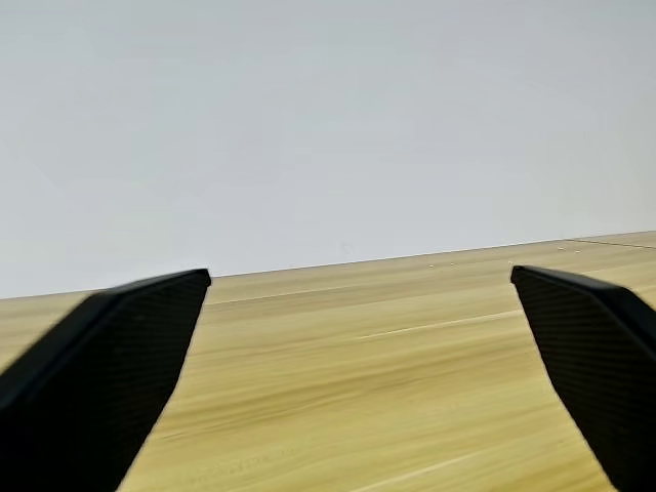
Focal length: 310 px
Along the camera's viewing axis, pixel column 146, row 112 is 53cm out.
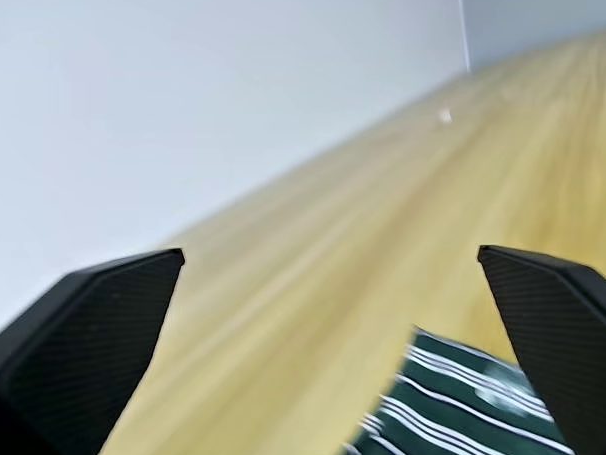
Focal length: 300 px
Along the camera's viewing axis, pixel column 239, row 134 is 64cm out.
